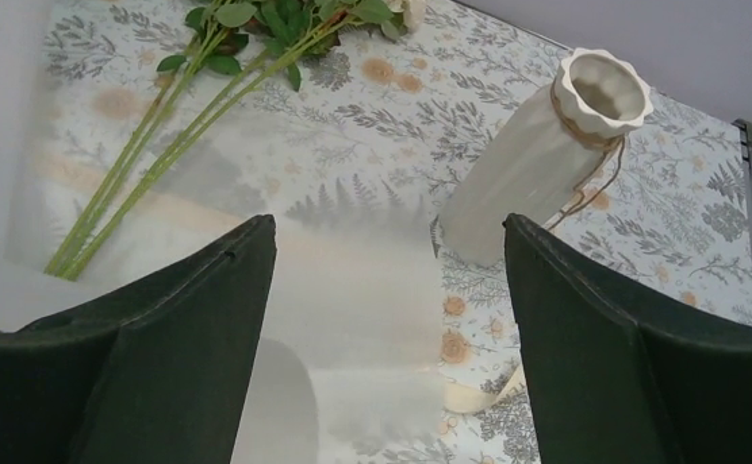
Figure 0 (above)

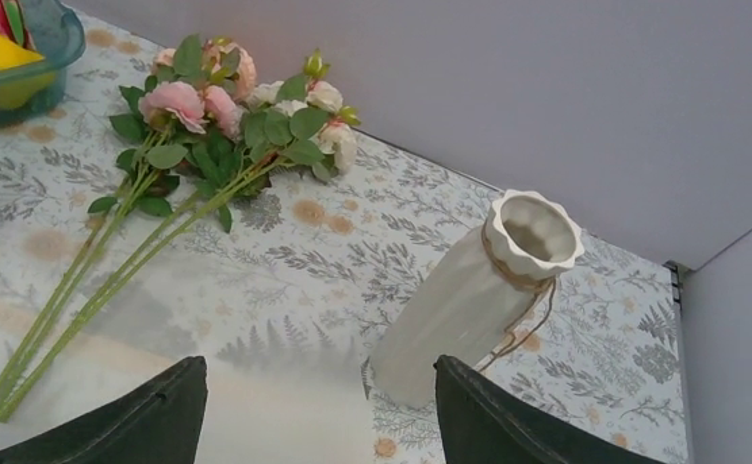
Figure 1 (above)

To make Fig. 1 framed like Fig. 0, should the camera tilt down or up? Down.
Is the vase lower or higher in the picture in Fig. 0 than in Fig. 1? Higher.
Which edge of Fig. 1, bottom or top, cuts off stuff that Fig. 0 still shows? Bottom.
